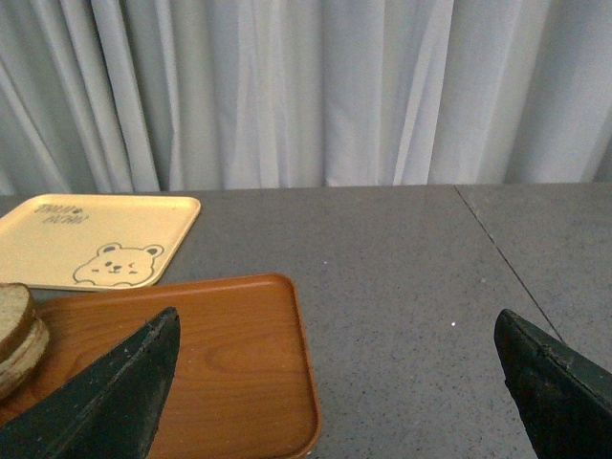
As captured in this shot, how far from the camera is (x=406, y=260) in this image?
50.7 cm

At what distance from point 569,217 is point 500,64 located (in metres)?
0.264

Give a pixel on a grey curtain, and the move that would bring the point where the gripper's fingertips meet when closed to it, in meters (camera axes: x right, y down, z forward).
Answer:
(306, 86), offset (-0.008, -0.261, 0.513)

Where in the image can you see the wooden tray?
(230, 363)

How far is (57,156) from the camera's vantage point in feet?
2.181

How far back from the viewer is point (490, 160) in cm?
68.1

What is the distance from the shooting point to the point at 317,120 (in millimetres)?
642

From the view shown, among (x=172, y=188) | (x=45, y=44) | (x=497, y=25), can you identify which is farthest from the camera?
(x=172, y=188)

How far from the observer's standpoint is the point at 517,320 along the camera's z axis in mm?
92

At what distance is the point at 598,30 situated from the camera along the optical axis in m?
0.542

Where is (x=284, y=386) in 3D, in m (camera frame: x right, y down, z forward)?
(-0.020, 0.141, 0.349)

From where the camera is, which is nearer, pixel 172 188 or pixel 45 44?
pixel 45 44

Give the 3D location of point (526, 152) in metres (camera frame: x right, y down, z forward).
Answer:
(0.396, -0.147, 0.680)

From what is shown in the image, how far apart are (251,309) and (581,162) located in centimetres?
63.1

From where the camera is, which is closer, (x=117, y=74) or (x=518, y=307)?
(x=518, y=307)

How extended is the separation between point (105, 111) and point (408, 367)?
22.97 inches

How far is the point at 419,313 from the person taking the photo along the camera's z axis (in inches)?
16.86

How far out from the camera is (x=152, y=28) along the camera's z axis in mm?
547

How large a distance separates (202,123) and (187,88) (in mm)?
60
